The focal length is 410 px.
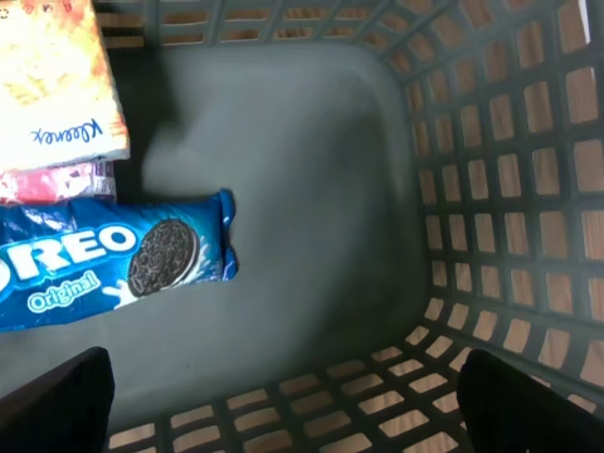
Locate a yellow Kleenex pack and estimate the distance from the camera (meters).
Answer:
[43,81], 0.168 meters

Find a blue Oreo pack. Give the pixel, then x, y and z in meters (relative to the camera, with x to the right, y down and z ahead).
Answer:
(55, 266), at (-0.116, 0.019, 0.187)

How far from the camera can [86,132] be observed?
174mm

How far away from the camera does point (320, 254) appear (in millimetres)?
303

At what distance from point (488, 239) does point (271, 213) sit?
0.482ft

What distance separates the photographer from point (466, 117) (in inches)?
10.79

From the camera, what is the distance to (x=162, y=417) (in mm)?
255

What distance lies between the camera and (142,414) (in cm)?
25.7

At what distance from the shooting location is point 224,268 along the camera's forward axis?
274 mm

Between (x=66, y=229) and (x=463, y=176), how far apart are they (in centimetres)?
24.5

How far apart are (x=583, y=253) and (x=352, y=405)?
0.510 feet

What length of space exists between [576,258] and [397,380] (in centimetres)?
12.9

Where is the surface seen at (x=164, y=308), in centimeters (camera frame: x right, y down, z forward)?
(-9.1, 5.4, 26.5)

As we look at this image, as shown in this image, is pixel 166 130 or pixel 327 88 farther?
pixel 327 88

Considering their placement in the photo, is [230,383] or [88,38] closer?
[88,38]

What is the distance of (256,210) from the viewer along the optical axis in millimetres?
286

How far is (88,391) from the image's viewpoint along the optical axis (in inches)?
3.40

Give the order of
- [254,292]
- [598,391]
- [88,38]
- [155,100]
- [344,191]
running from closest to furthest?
[88,38] → [598,391] → [155,100] → [254,292] → [344,191]

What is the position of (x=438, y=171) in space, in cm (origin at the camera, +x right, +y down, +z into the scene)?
(9.9, -4.0, 30.3)
